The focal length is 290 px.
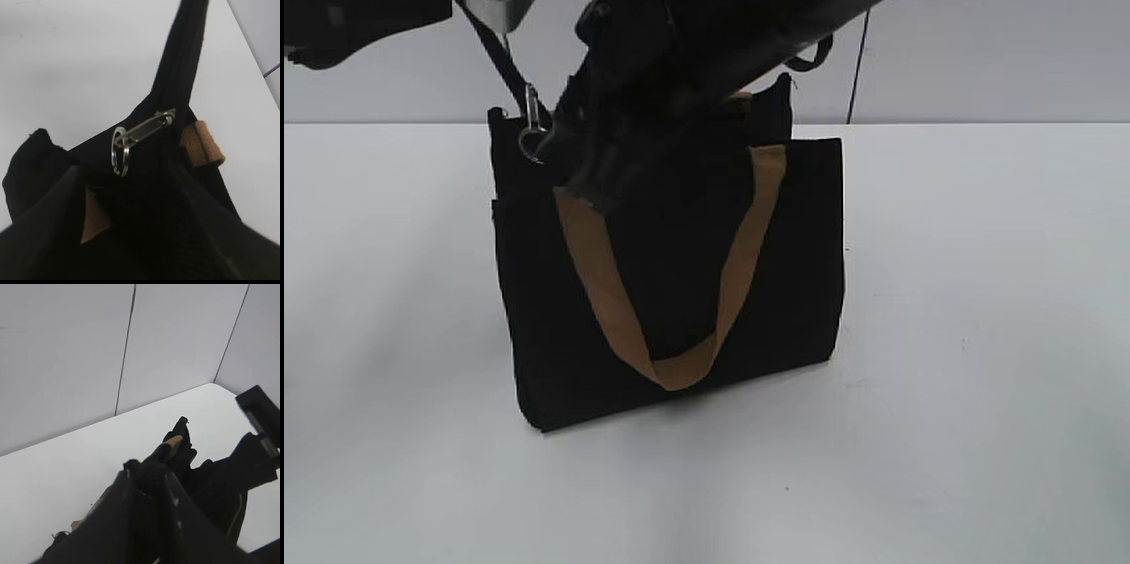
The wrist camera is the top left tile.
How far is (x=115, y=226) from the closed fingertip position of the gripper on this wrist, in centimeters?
2.8

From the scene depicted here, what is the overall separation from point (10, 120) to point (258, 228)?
33.5 centimetres

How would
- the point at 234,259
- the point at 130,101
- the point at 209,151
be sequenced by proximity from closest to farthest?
the point at 234,259
the point at 209,151
the point at 130,101

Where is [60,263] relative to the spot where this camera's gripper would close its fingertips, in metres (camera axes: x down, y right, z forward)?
(0.013, -0.016, -0.042)

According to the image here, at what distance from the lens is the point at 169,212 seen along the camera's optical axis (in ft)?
0.37

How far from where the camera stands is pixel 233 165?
396 millimetres

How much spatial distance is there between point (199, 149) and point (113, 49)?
0.907ft

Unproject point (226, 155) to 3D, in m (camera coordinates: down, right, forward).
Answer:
(0.021, 0.118, 0.399)

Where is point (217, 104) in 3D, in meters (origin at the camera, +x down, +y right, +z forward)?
(-0.053, 0.113, 0.423)

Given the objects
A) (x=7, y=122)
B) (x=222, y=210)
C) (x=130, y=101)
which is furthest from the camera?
(x=130, y=101)

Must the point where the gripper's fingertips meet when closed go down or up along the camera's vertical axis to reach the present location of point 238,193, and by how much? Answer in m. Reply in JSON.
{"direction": "down", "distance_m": 0.049}

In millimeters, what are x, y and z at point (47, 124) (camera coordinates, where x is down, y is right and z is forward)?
(-18, -113, 345)

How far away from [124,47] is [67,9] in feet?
0.32

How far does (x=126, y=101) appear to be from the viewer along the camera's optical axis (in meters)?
0.38

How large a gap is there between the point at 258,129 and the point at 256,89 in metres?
0.07

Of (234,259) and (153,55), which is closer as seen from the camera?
(234,259)

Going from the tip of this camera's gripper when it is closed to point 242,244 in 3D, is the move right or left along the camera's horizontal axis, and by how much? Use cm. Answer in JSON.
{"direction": "right", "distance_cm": 3.0}

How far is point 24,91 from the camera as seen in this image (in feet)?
1.15

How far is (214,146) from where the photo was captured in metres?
0.17

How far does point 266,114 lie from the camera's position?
44.2cm

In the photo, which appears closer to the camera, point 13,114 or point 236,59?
point 13,114

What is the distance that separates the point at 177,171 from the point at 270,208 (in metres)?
0.33

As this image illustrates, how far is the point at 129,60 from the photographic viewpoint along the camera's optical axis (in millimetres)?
407

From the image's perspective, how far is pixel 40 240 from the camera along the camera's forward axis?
0.07 metres

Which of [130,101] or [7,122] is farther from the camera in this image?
[130,101]

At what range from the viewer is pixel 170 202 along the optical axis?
0.362 ft

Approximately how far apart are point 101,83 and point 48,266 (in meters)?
0.34
